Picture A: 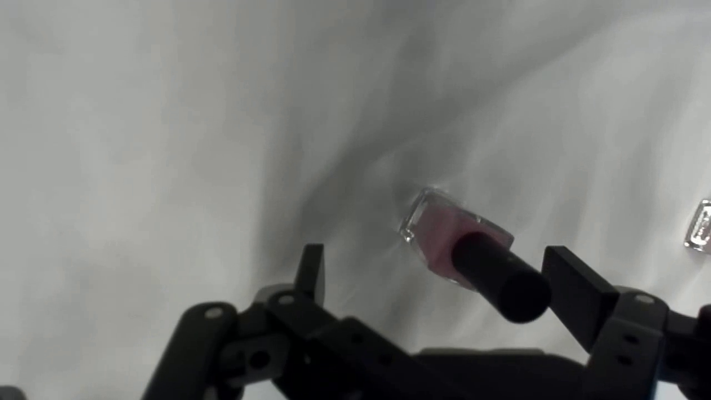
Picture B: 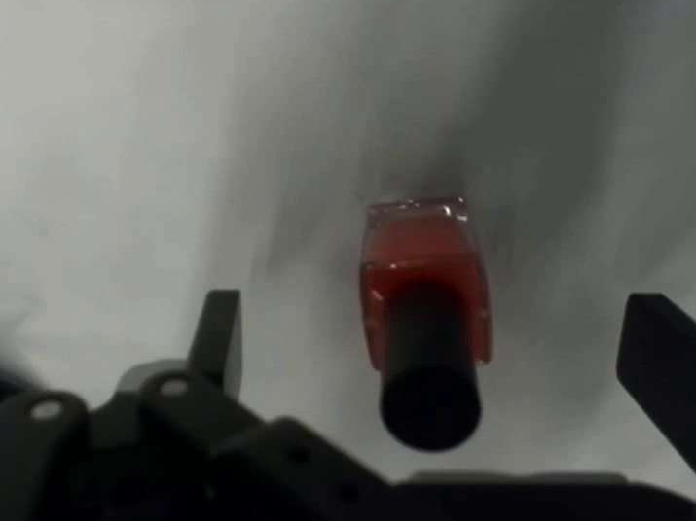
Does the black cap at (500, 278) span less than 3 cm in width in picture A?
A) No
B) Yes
B
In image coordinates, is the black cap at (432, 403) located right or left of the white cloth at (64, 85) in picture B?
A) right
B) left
A
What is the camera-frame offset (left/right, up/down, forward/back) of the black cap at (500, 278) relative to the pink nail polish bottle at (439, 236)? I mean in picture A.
right: 1.2 cm; down: 1.0 cm; back: 3.3 cm
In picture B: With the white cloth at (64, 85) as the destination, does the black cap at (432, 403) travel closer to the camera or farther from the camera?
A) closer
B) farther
B
